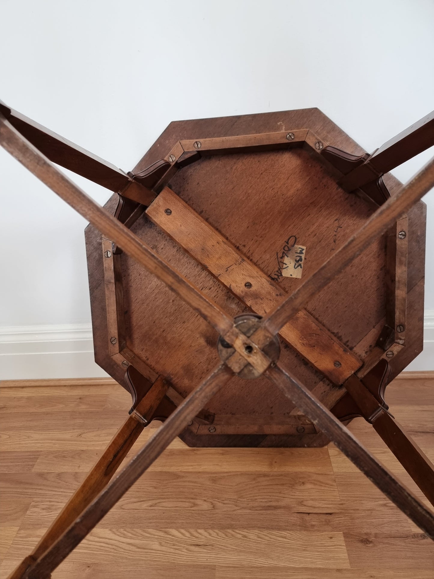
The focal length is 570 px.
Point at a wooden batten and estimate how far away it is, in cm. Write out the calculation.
Location: (250, 284)
Endpoints: (155, 201), (349, 374)
Apparent size = sqrt((349 - 155)^2 + (374 - 201)^2) = 260 px
Actual size: about 44.0 cm
Distance = focal length * actual size / apparent size = 570 * 44.0 / 260 = 96.5 cm
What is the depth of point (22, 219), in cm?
126.0
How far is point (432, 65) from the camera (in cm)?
110.6
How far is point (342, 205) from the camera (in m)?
0.96
